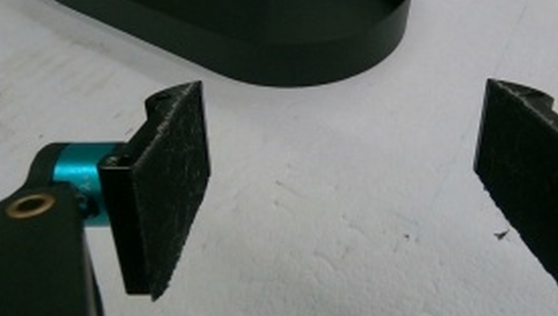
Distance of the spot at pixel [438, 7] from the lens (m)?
The camera is 0.287 m from the spot at pixel [438, 7].
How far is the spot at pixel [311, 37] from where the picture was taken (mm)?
The spot at pixel [311, 37] sits about 270 mm away.
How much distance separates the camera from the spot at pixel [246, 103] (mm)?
The camera is 235 mm from the spot at pixel [246, 103].
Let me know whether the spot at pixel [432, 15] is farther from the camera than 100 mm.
Yes
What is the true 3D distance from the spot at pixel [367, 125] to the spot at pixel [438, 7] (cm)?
12.7 cm
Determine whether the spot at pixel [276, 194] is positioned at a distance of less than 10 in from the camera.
Yes
